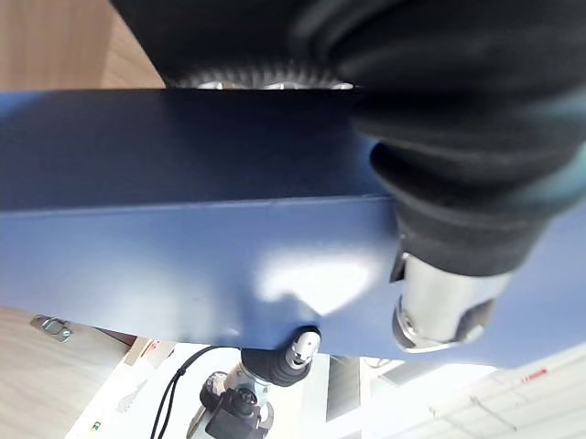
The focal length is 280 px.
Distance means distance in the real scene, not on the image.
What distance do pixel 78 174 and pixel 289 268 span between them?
3.07 inches

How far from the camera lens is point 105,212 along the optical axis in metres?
0.076

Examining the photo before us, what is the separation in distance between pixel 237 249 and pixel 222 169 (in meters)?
0.029

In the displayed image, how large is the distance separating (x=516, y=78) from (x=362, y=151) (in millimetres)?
57

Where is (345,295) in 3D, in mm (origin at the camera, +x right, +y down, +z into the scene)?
(26, 40, 161)

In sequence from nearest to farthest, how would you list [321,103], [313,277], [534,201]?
[534,201] < [321,103] < [313,277]

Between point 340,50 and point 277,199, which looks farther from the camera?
point 277,199

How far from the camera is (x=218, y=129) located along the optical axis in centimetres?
8.9

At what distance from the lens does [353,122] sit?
2.52 inches

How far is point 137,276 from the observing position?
0.109 m

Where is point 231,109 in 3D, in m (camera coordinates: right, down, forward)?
(-0.024, -0.040, 0.095)

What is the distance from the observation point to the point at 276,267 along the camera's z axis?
0.375 ft

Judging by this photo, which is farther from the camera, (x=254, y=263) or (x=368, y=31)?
(x=254, y=263)

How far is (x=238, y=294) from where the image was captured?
0.463ft

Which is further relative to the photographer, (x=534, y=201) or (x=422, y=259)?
(x=422, y=259)

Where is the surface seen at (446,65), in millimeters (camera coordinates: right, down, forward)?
(21, -23, 40)

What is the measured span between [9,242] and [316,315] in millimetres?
151

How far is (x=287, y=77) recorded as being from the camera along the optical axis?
0.078 m

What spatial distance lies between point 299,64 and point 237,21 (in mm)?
17

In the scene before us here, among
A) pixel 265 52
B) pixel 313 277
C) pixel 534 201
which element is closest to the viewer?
pixel 534 201

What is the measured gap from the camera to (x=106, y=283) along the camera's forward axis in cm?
11.5

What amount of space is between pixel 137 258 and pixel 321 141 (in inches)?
2.93

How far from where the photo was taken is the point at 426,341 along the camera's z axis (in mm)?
113
